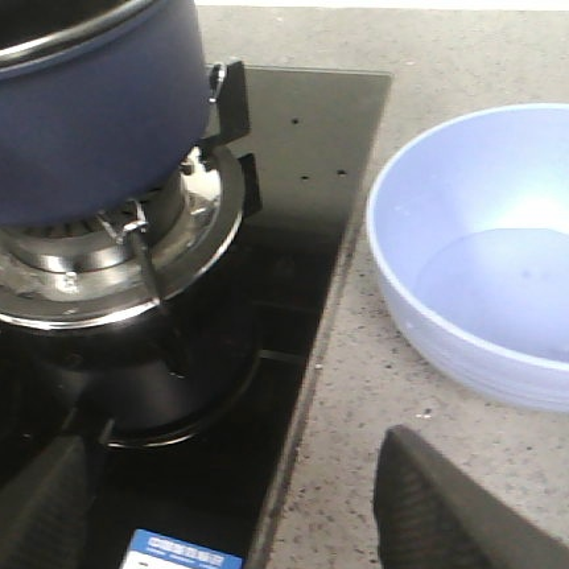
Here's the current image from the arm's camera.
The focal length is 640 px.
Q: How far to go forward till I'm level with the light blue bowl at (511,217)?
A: 8.8in
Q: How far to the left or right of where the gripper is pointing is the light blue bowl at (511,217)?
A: 5.6in to the right
